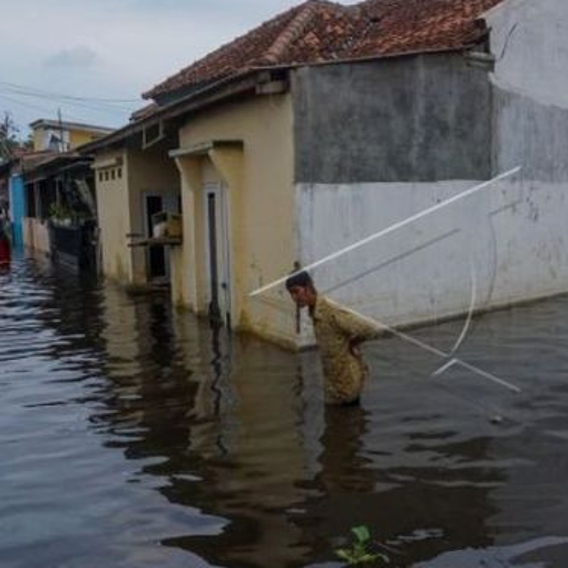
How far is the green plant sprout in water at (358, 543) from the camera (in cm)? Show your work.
Edge pixels: (334, 553), (386, 553)
True span ≈ 29.6 cm
Span in the image = 386 − 334 = 52 px
Focal length ≈ 840 px
Depth = focal length × true span / span in the image = 840 × 29.6 / 52 = 478.2 cm
